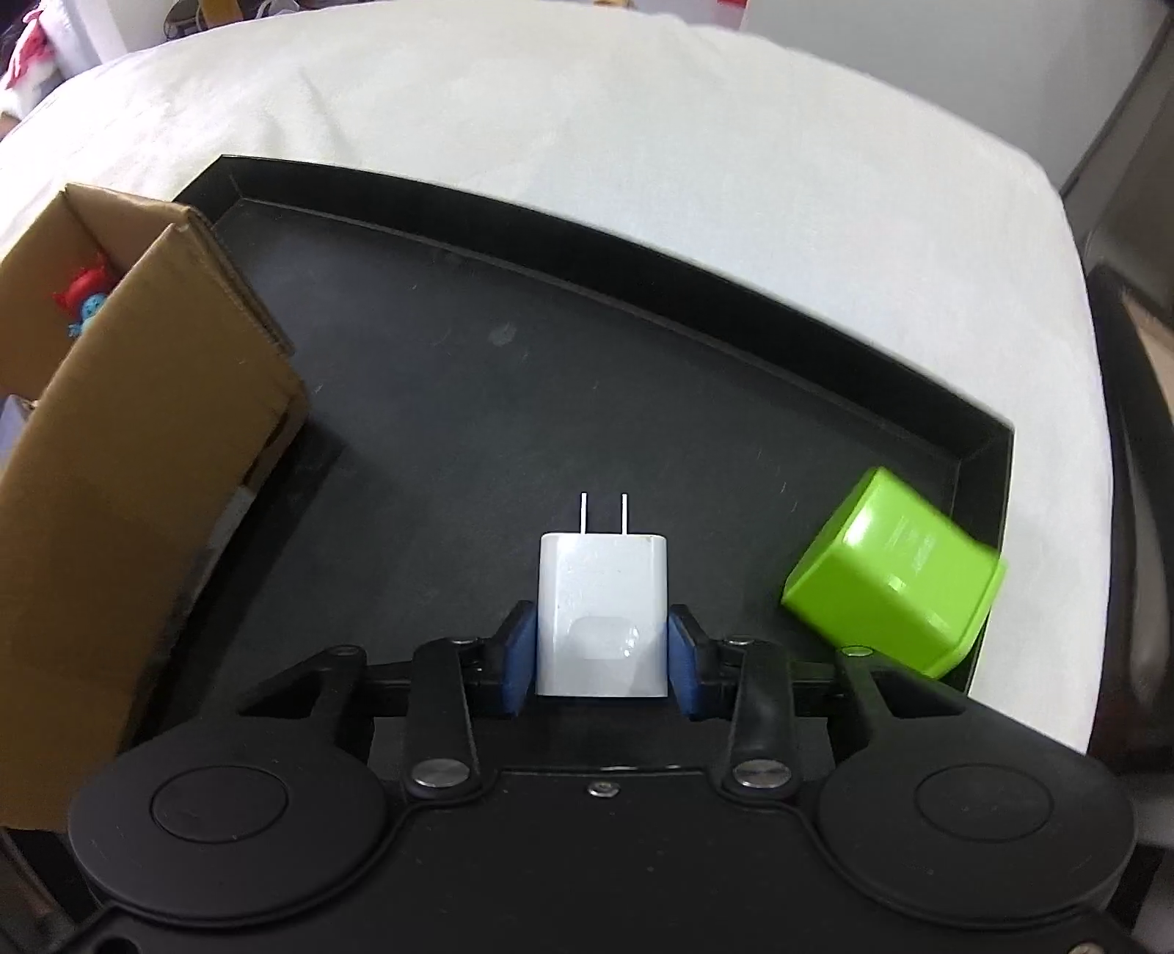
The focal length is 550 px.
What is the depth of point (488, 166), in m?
0.26
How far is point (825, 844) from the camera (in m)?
0.04
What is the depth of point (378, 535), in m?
0.18
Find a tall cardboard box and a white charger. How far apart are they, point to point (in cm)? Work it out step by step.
Tall cardboard box: at (139, 411), depth: about 10.2 cm
White charger: at (600, 609), depth: about 13.1 cm
Gap in the image plane: about 12.8 cm
Depth gap = 13.1 - 10.2 = 2.9 cm
Straight-line distance = sqrt(gap in the image plane^2 + depth gap^2) = sqrt(12.8^2 + 2.9^2) = 13.1 cm
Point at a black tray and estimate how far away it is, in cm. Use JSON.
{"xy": [513, 381], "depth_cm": 19.7}
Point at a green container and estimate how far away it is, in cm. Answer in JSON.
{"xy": [896, 572], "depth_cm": 12.7}
